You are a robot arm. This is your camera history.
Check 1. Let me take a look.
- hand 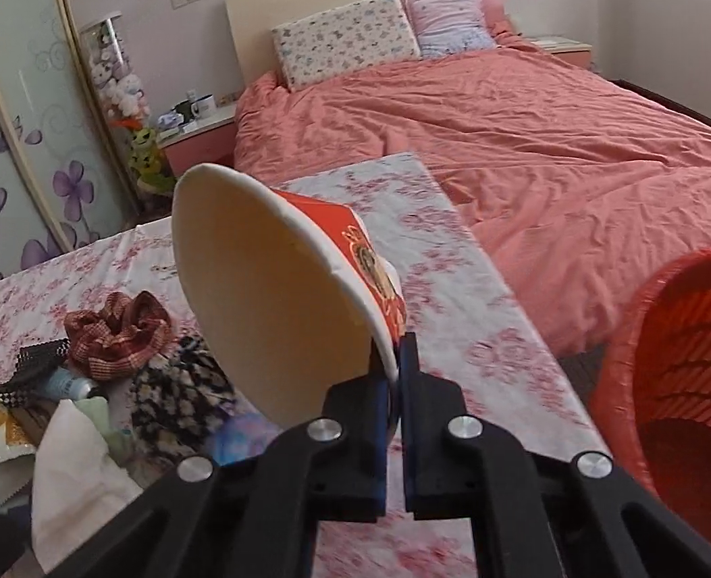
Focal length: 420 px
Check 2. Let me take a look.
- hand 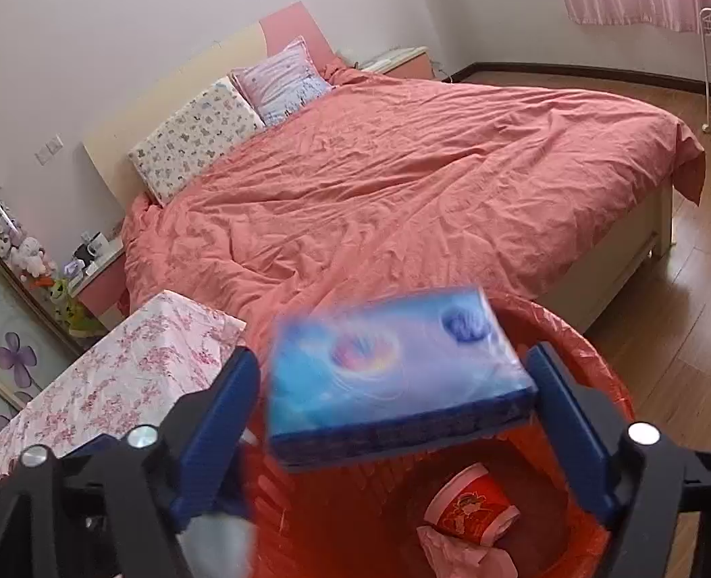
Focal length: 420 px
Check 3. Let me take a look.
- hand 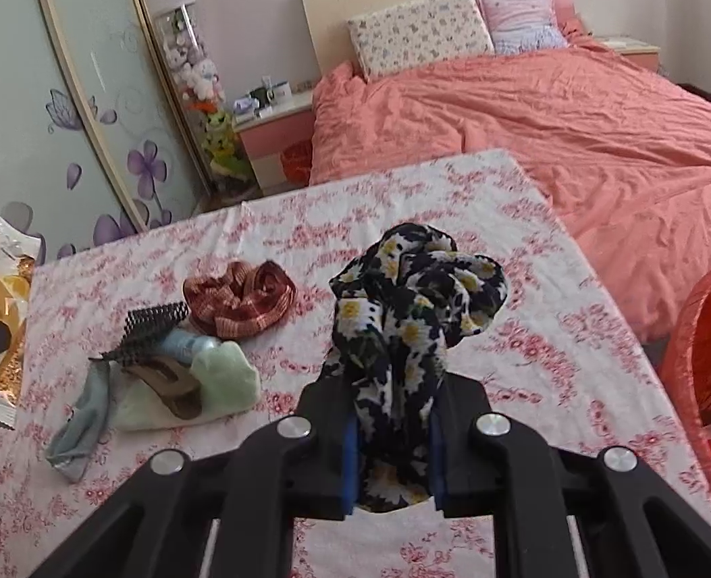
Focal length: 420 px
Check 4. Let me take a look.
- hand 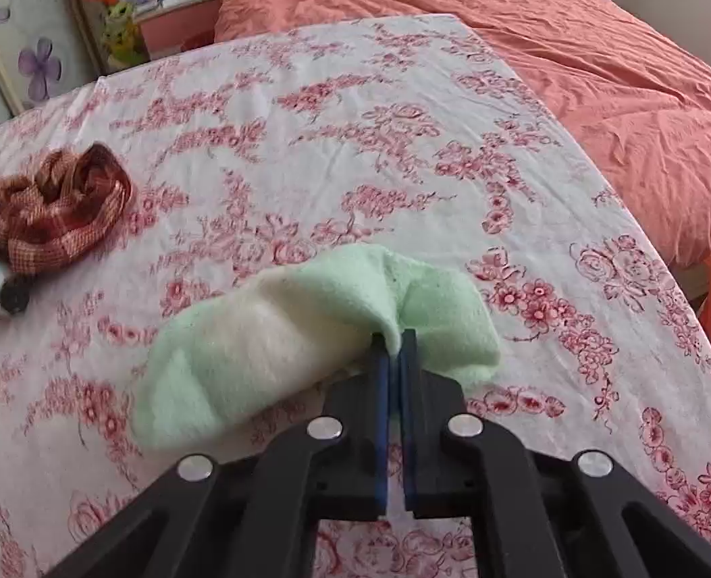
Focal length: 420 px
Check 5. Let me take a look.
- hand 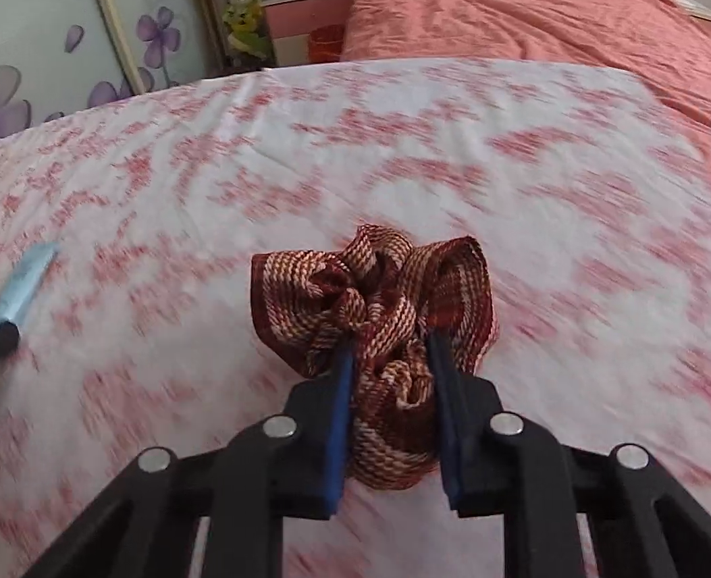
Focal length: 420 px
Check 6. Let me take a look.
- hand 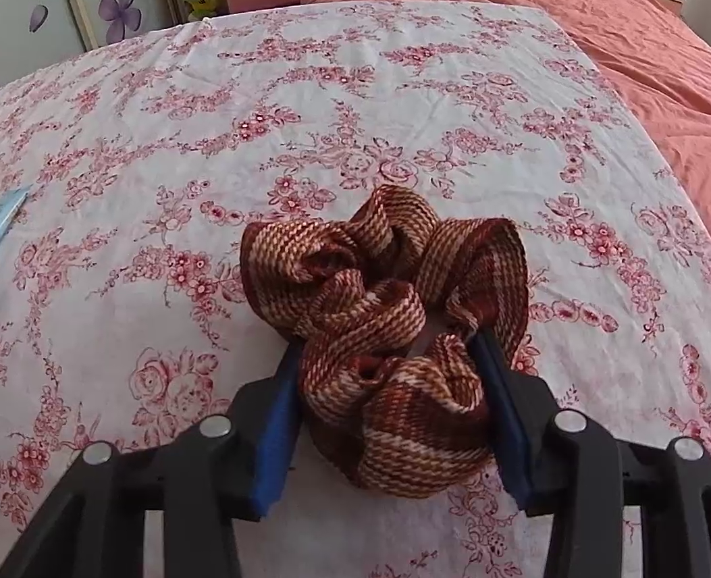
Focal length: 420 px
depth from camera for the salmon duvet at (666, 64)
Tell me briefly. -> Estimated at 754 mm.
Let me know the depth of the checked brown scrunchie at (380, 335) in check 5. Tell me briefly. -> 111 mm from the camera.
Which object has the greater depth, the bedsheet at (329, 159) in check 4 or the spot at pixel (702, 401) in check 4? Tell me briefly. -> I think the bedsheet at (329, 159) in check 4.
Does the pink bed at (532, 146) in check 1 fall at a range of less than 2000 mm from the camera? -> Yes.
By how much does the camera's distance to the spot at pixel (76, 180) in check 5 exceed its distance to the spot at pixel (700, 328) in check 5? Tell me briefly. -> Around 134 mm, I think.
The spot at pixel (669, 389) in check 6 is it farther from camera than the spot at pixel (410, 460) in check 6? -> Yes.
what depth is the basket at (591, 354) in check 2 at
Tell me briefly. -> Roughly 217 mm from the viewpoint.
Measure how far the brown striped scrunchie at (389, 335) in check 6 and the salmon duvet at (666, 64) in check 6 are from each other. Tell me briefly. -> About 1204 mm, straight-line.
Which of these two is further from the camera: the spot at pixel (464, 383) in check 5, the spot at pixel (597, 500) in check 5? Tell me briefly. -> The spot at pixel (464, 383) in check 5, I'd say.
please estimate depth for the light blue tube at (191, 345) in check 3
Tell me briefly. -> Estimated at 301 mm.
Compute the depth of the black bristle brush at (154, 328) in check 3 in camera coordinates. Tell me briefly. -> Maybe 328 mm.
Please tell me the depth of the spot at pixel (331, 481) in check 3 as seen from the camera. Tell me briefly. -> It's roughly 73 mm from the lens.
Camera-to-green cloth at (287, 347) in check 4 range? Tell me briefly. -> Around 113 mm.
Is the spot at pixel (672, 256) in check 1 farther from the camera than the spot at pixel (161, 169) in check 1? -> No.
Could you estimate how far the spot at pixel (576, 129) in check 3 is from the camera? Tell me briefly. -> 1015 mm or so.
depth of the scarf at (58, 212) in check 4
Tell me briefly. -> About 152 mm.
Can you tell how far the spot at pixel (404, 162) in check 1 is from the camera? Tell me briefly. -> Depth: 420 mm.
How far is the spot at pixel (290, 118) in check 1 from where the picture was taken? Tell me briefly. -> 1431 mm from the camera.
